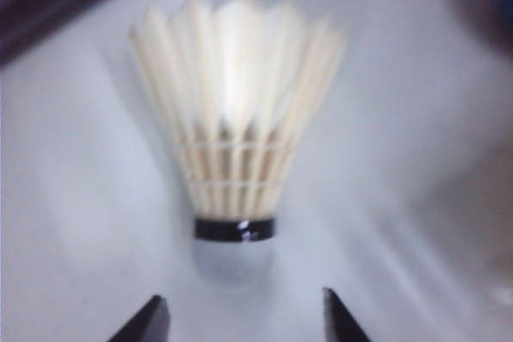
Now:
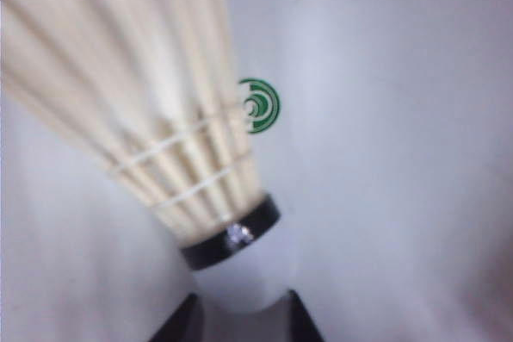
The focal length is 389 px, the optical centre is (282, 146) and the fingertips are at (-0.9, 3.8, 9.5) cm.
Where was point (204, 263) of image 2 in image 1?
[206, 237]
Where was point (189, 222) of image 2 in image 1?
[208, 204]
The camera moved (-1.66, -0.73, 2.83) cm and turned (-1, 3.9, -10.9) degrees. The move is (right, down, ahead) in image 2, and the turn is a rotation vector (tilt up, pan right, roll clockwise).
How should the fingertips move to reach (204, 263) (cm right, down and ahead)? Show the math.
In image 1: (206, 237)
Lens distortion: small
With the camera's turn undone = (206, 237) rotated by (1, -3.9, 10.9) degrees = (163, 213)
Parallax in y = 213 − 263 = -50 px
Pixels from centre = 213 − 146 = 67 px
Depth = (focal length × move down − pixels from centre × move ahead) ÷ parallax = (389 × (-0.73) − 67 × 2.83) ÷ (-50) = (-283.97 − 189.61) ÷ (-50) = -473.58 ÷ (-50) = 9.5 cm
Right of the camera = (x − centre x) × depth ÷ focal length = (204 − 282) × 9.5 ÷ 389 = -1.9 cm
Down from the camera = (y − centre y) × depth ÷ focal length = (263 − 146) × 9.5 ÷ 389 = 2.9 cm
Offset = (right, down, depth) − fingertips = (-1.9, 2.9, 9.5) − (-0.9, 3.8, 9.5) = (-1.0, -0.9, 0.0) cm
Is that point where the fingertips would close? yes
